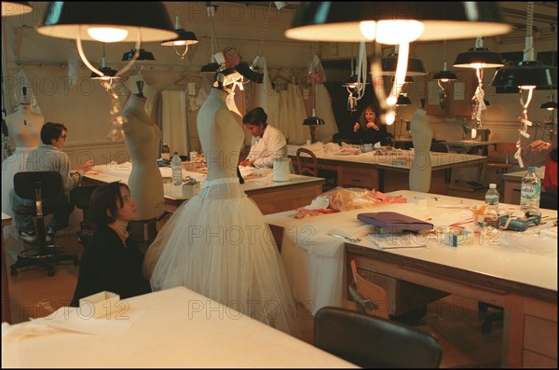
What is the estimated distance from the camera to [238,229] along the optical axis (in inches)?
132

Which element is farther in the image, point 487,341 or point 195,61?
point 195,61

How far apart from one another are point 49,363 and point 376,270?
63.4 inches

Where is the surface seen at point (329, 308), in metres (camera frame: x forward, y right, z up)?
(1.87, 0.17, -0.41)

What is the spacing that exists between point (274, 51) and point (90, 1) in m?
8.25

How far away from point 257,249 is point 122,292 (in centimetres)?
82

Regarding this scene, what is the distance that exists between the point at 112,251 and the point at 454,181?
586cm

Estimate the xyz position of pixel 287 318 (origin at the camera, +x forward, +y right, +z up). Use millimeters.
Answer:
(3387, 48, -801)

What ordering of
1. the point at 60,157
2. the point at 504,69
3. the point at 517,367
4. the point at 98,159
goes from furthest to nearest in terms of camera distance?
the point at 98,159 > the point at 60,157 > the point at 504,69 > the point at 517,367

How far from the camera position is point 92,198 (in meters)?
3.08

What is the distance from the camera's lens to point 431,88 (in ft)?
31.2

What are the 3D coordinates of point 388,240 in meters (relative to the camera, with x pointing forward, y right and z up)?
(2.86, 0.56, -0.28)

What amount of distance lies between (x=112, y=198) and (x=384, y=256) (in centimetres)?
147

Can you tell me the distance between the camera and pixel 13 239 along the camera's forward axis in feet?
19.7

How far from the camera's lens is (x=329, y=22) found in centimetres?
149

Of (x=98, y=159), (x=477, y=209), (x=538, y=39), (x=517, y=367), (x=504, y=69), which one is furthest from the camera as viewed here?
(x=98, y=159)

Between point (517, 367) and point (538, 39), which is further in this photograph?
point (538, 39)

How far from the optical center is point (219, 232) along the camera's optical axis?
3.35 m

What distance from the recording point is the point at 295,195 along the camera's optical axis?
4934mm

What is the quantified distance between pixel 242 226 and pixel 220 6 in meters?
6.19

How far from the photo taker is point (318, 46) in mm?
10188

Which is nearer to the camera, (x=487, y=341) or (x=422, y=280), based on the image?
(x=422, y=280)

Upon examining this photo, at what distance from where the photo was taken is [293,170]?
22.8 ft
